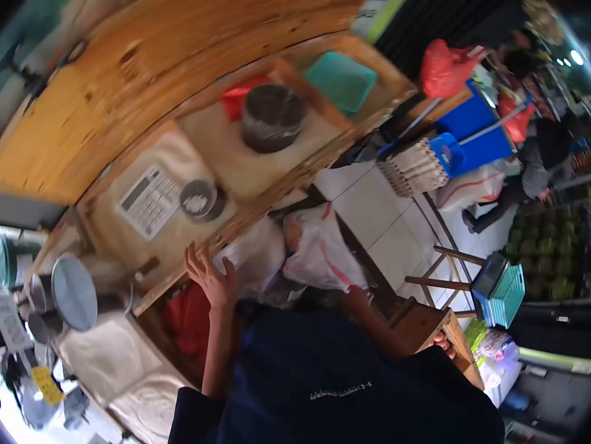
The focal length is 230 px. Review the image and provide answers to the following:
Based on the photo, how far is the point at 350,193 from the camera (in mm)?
2003

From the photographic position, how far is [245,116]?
0.579 m

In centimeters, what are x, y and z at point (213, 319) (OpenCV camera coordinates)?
(-17.2, 20.4, 42.4)

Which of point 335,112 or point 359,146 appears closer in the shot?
point 335,112

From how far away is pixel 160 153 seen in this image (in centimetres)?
57.1

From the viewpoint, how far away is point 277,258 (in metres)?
1.168

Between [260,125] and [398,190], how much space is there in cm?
129.7

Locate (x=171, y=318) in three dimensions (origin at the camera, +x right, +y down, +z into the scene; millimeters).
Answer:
(-425, 330, 645)

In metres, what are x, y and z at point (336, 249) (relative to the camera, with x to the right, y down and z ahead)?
(0.151, 0.101, 0.832)

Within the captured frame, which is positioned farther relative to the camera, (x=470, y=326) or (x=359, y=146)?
(x=470, y=326)

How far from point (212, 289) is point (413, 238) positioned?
5.052 ft

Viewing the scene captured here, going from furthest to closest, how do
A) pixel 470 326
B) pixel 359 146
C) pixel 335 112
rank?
pixel 470 326 > pixel 359 146 > pixel 335 112

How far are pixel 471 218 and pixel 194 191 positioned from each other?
82.36 inches

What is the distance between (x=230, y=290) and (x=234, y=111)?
564 mm

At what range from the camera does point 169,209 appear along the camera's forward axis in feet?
1.955

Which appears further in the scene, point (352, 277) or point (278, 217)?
point (278, 217)

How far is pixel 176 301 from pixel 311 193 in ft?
3.183

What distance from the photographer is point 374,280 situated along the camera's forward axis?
1.447m

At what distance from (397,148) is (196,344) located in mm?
1562

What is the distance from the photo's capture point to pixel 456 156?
1.140m

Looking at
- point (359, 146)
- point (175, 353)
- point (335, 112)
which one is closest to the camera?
point (175, 353)

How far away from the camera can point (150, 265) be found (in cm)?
54.4

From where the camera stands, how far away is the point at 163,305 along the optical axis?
664 mm
